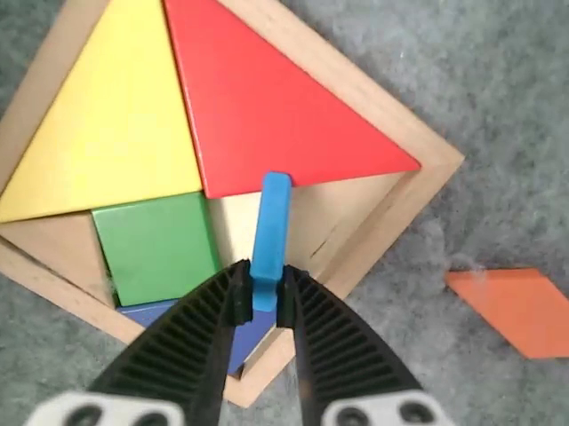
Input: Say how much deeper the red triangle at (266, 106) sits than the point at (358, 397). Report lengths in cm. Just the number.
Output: 4.1
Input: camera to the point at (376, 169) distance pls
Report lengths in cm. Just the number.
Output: 12.7
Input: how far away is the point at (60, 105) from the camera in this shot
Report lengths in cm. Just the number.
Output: 11.9
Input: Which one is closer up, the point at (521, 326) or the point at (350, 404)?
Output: point at (350, 404)
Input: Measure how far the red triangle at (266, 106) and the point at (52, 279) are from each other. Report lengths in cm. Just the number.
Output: 9.2
